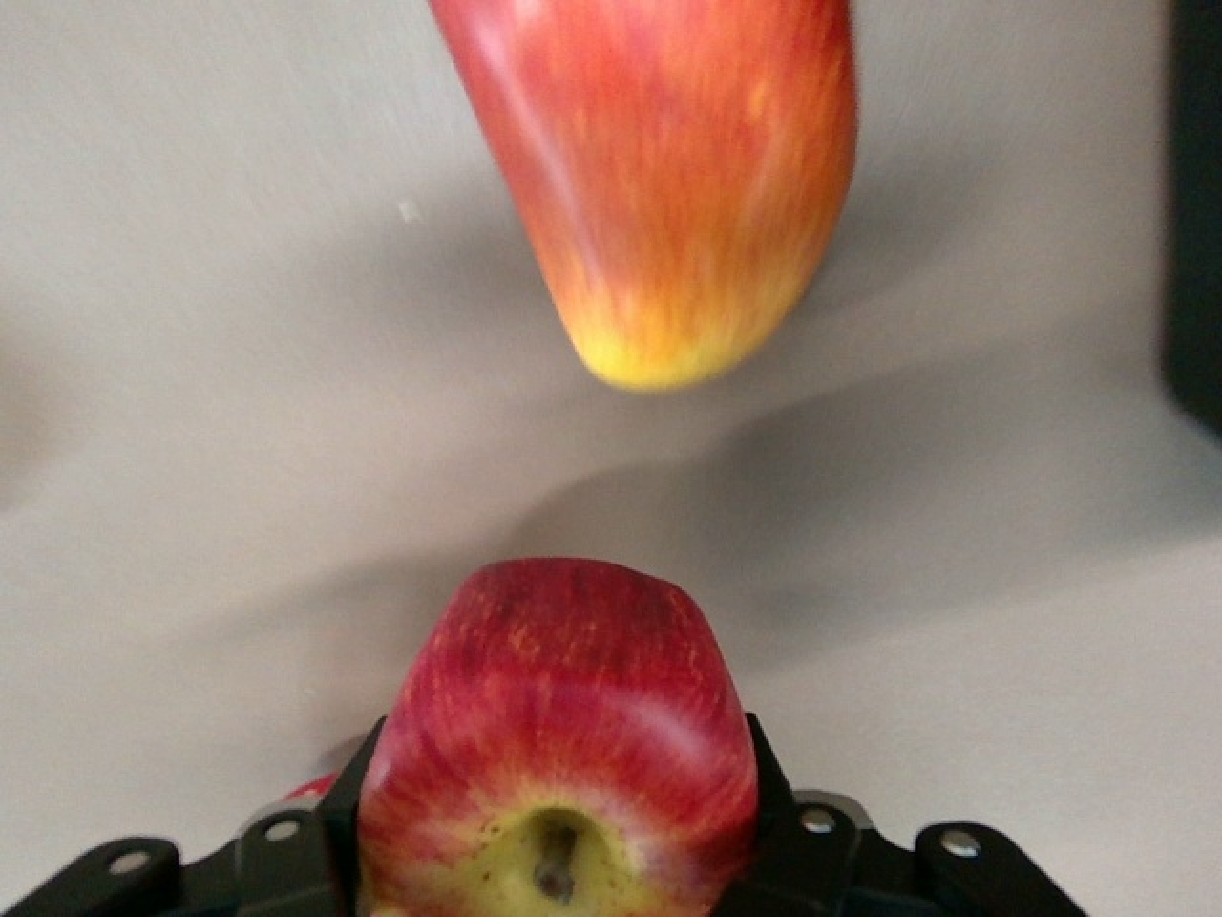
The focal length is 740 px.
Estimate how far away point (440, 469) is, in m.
0.189
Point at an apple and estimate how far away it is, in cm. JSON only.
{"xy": [562, 765], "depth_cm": 10.7}
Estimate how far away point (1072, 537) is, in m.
0.198
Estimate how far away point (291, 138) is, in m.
0.154
